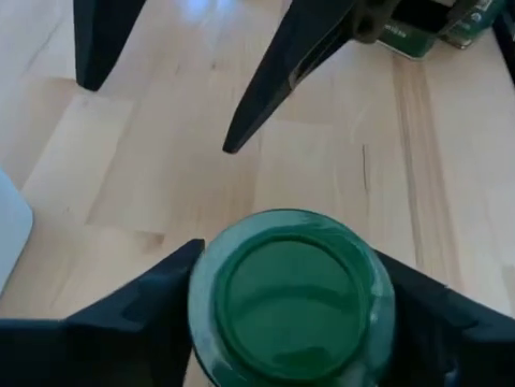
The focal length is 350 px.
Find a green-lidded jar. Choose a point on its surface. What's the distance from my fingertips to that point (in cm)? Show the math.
Where the fingertips would meet: at (273, 258), depth ≈ 11.0 cm
Green-lidded jar: at (292, 301), depth ≈ 7.1 cm
Forward = object depth - fingertip depth = 7.1 - 11.0 = -3.9 cm
Right of the fingertips ≈ 0.0 cm
Down from the fingertips ≈ 0.2 cm
Total distance = √(forward² + right² + down²) = √((-3.9)² + 0.0² + 0.2²) = 3.9 cm
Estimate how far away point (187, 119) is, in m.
0.240
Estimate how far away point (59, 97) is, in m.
0.249
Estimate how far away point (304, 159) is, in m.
0.224
